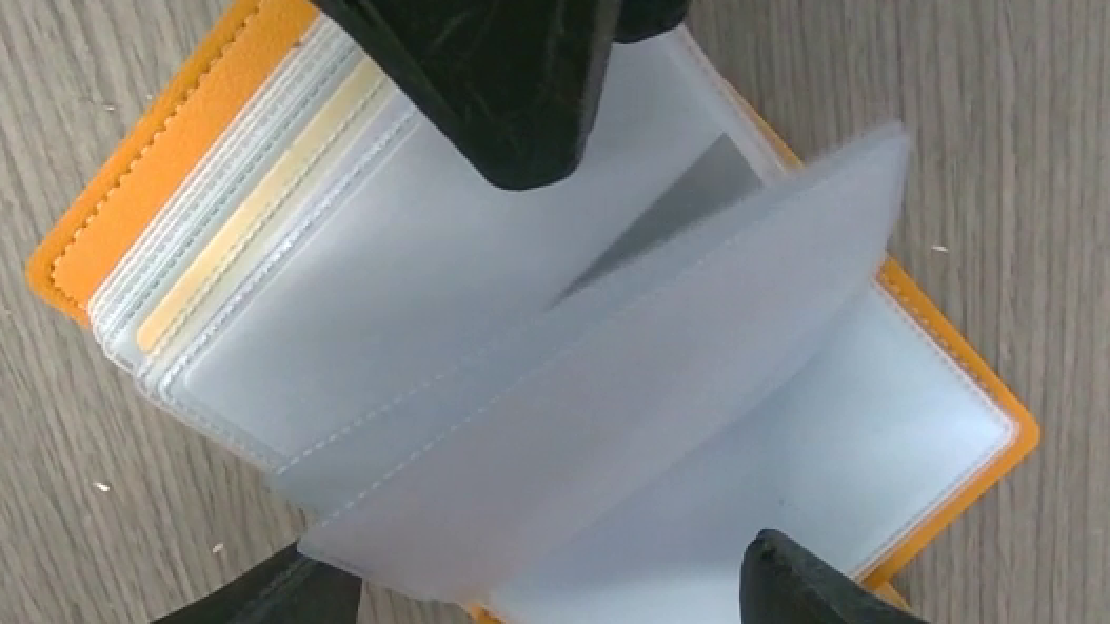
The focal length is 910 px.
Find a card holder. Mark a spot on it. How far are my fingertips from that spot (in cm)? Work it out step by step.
Where the fingertips would meet: pixel (543, 547), depth ≈ 14.9 cm
Card holder: pixel (601, 372), depth ≈ 14.1 cm
Forward = object depth - fingertip depth = 14.1 - 14.9 = -0.8 cm
Right of the fingertips ≈ 0.9 cm
Down from the fingertips ≈ -2.8 cm
Total distance = sqrt(forward^2 + right^2 + down^2) = sqrt((-0.8)^2 + 0.9^2 + (-2.8)^2) = 3.0 cm
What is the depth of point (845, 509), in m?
0.17
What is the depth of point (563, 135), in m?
0.10
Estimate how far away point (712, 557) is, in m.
0.17
